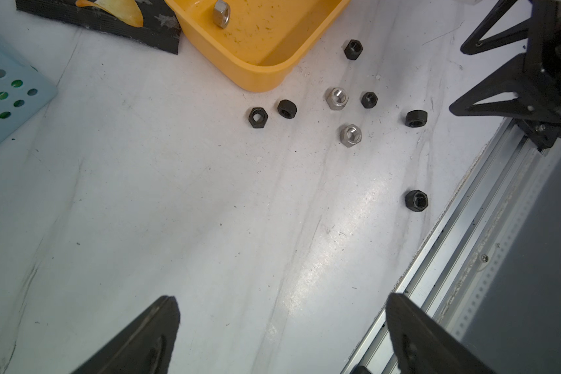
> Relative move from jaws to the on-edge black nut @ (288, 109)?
0.7 inches to the right, 1.5 inches up, 8.0 inches forward
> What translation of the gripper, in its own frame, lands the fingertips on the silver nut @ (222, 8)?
2.3 inches to the left, 5.3 inches up, 9.6 inches forward
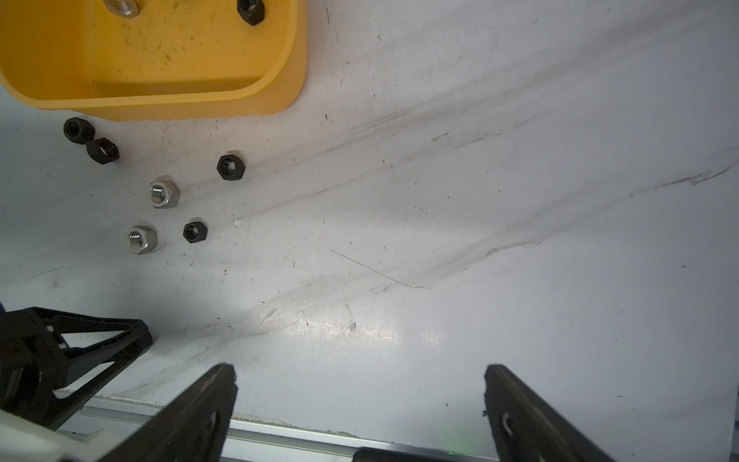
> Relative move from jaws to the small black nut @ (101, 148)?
10.0 inches to the left, 1.7 inches up, 7.6 inches forward
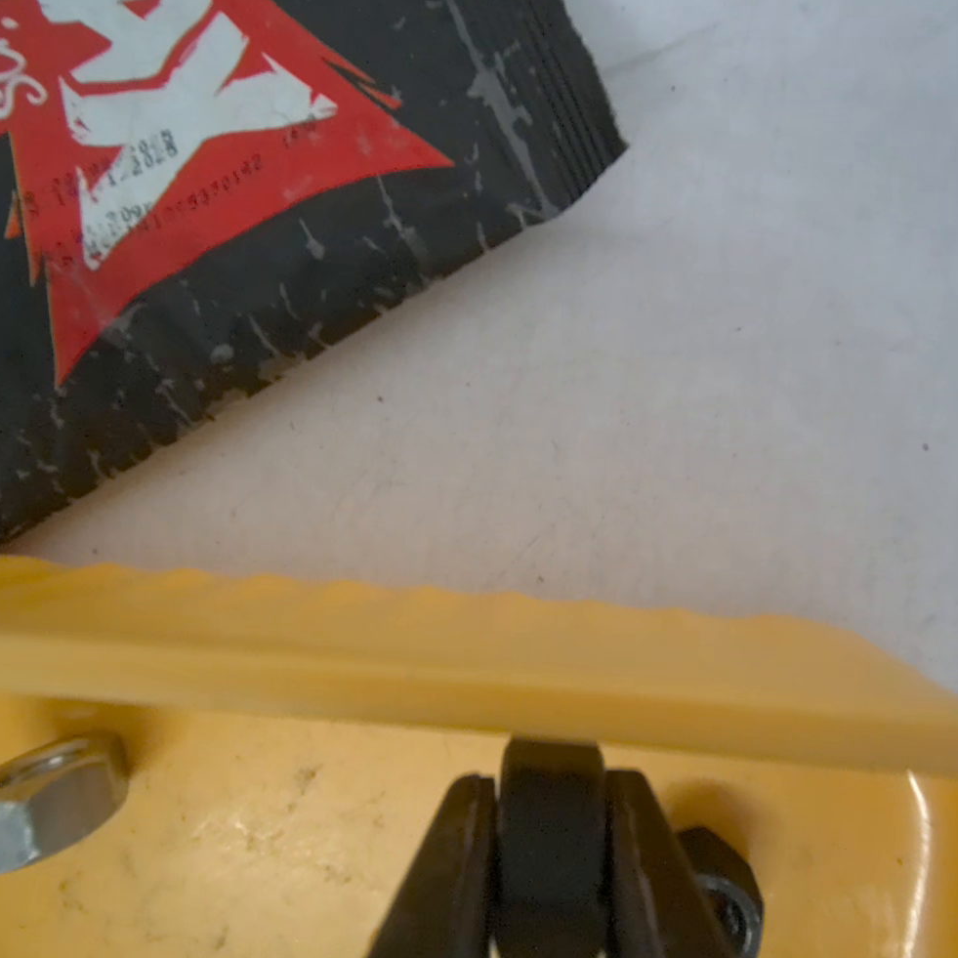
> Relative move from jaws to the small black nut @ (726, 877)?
1.2 inches to the right, 1.2 inches down, 0.4 inches forward
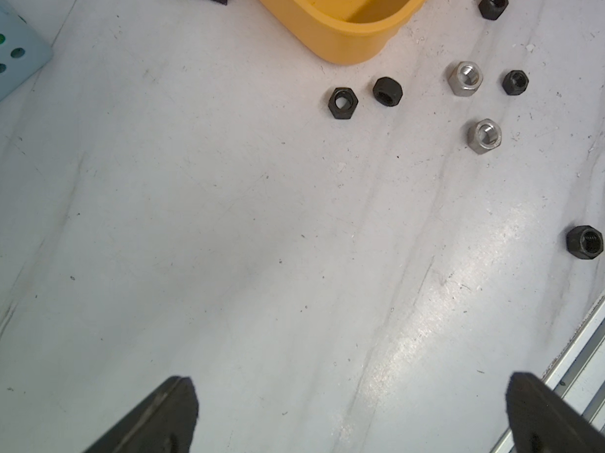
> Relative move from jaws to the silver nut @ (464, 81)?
4.3 inches to the right, 1.8 inches up, 9.1 inches forward
